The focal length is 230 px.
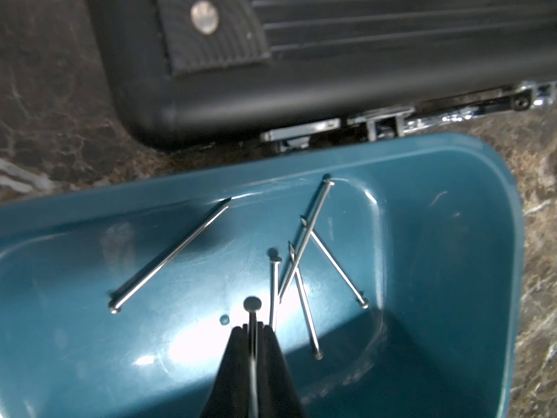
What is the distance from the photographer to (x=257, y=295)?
0.450 ft

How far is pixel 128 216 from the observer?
103mm

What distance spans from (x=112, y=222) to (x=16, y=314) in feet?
0.179

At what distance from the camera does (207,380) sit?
134mm

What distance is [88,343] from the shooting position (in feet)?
0.349

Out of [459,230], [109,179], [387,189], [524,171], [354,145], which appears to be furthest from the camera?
[524,171]

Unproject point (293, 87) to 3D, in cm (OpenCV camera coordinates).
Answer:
(0.4, -3.2, 6.5)

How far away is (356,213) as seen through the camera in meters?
0.153

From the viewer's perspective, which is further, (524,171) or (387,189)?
(524,171)

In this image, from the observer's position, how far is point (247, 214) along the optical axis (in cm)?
12.6

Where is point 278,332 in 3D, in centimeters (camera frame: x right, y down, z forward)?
(-0.1, 7.1, 14.7)

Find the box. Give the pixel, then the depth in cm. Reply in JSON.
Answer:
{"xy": [34, 361], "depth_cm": 9.9}

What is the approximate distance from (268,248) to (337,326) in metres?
0.075

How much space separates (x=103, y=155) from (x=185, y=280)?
69 millimetres

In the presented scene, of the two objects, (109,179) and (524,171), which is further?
(524,171)

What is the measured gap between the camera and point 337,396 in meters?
0.164

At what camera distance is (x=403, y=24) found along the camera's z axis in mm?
76
